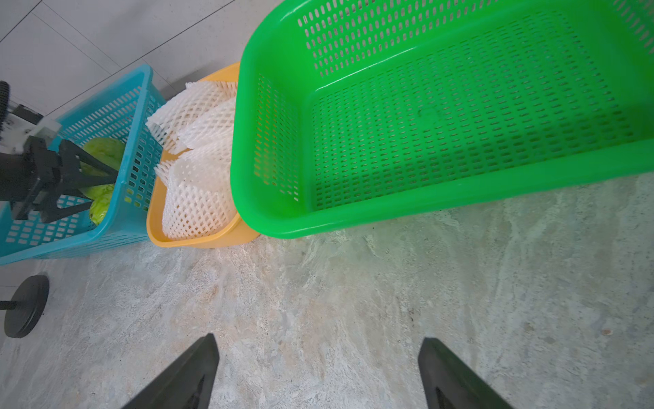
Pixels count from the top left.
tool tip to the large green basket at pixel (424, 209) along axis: 7 centimetres
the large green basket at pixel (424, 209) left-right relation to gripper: right
